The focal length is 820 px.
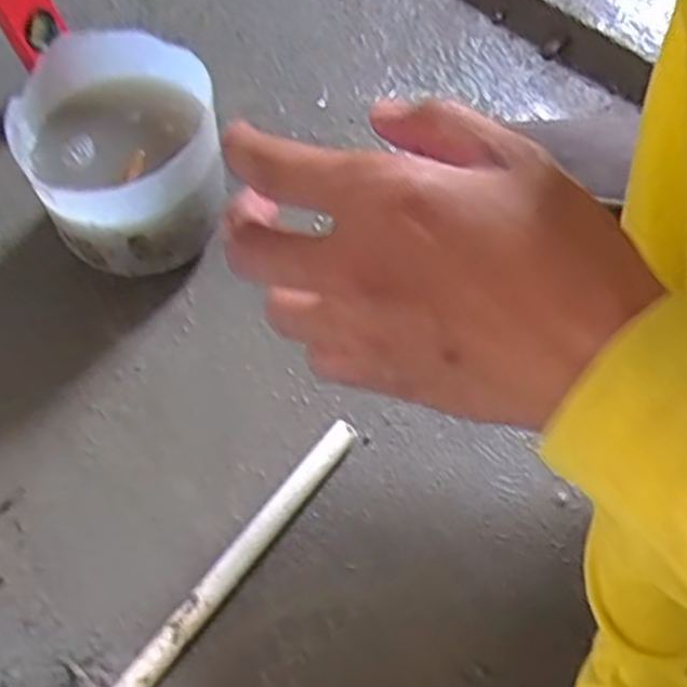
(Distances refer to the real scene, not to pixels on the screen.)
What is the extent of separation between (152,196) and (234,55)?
10.67 inches

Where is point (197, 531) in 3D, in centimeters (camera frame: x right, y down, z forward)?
(-11.2, 14.4, 62.8)

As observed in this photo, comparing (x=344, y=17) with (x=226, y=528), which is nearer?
(x=226, y=528)

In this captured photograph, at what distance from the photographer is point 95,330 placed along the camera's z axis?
697 millimetres

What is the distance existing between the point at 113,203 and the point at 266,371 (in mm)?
182

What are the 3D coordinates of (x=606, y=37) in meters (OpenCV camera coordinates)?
(0.263, -0.307, 0.829)

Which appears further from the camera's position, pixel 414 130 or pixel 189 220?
pixel 189 220

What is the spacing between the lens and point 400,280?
0.803 feet

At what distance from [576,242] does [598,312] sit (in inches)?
0.81

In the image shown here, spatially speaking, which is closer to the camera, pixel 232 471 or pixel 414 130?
pixel 414 130

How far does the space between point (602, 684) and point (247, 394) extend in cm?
35.5

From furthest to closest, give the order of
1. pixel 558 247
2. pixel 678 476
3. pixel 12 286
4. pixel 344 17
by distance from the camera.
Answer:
pixel 344 17, pixel 12 286, pixel 558 247, pixel 678 476

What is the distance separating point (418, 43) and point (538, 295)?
68.6 centimetres

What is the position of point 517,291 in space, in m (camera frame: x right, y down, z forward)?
(0.049, -0.015, 0.234)

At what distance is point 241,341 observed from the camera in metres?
0.681

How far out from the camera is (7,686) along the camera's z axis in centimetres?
57.7

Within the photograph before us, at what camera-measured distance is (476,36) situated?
0.857 meters

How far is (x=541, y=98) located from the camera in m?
0.818

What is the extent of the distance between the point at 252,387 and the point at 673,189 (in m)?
0.411

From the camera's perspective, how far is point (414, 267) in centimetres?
24.2

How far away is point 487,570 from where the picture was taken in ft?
2.068

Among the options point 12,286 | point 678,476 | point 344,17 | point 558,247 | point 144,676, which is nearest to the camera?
point 678,476

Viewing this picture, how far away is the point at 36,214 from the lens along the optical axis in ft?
2.346
